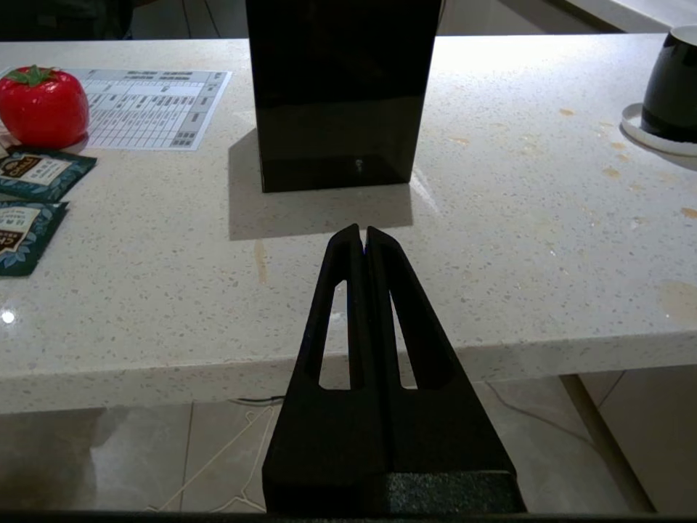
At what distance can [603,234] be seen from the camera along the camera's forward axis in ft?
1.282

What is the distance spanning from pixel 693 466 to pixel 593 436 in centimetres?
26.7

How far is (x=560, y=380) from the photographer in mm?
1270

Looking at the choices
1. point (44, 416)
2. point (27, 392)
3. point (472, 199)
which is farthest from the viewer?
point (44, 416)

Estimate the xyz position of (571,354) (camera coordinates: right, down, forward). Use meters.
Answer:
(0.143, 0.060, 0.312)

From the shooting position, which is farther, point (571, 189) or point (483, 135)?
point (483, 135)

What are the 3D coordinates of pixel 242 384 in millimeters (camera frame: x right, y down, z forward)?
(-65, 76, 287)

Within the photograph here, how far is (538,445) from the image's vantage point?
3.745 feet

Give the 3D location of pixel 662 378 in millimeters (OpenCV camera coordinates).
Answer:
(612, 229, 949)

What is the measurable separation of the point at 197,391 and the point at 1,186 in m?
0.263

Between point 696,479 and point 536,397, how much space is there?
1.241 ft

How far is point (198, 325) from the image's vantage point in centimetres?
29.6

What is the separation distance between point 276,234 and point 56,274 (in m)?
0.159

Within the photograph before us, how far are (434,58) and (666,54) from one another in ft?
0.960

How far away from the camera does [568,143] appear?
1.659 feet

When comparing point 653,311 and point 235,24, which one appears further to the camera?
point 235,24

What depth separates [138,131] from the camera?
1.596 ft

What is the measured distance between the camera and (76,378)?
266 millimetres

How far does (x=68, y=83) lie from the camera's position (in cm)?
43.1

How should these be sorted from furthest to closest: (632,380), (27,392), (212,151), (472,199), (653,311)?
1. (632,380)
2. (212,151)
3. (472,199)
4. (653,311)
5. (27,392)

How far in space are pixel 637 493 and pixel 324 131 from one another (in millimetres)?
1101

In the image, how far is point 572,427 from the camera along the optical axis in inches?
46.36

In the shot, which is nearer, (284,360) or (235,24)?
(284,360)
